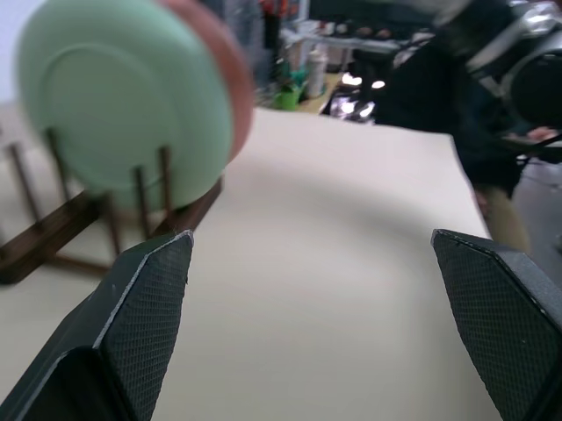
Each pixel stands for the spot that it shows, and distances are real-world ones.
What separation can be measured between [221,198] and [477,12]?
0.309m

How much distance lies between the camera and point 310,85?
46.85 inches

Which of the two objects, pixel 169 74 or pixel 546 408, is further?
pixel 169 74

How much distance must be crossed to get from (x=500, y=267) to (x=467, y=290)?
0.046ft

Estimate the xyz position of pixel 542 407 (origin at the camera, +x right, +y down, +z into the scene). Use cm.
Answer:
(4.7, 3.6, 6.3)

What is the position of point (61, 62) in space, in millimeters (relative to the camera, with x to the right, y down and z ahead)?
(-172, -117, 265)

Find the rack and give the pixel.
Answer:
(61, 229)

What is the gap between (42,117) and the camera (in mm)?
297

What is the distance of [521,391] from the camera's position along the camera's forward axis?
0.065 meters

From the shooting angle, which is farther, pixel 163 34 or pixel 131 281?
pixel 163 34

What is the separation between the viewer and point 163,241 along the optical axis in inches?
3.33

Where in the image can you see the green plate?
(123, 104)

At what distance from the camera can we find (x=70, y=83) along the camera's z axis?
27.3 centimetres

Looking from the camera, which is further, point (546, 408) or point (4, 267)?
point (4, 267)

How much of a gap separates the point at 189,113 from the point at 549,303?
26.3 cm

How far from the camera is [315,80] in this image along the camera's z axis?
1184 mm

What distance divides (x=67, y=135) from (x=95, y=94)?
0.054 metres

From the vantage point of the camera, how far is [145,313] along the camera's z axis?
70 millimetres

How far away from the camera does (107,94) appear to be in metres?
0.273
